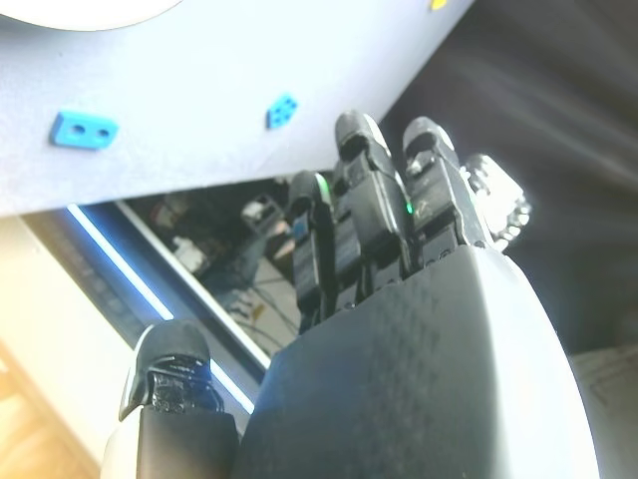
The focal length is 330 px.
- the spot at pixel [478, 133] vs the spot at pixel [80, 215], which is further away
= spot at pixel [478, 133]
- dist the spot at pixel [351, 84] to the spot at pixel [596, 34]? (in centimeters) Round it.
= 57
- What's the distance from my viewpoint to the spot at pixel [3, 263]? (in centimeters) Round it.
= 44
- Work out how far the spot at pixel [596, 34] is from the camera's viewpoint. (in centimeters) Round it.
= 68
- between the spot at pixel [583, 78] and the spot at pixel [351, 84] which is further from camera
= spot at pixel [583, 78]
- Can you measure the spot at pixel [3, 263] to the spot at pixel [583, 78]? (in centimeters) Round it.
= 113
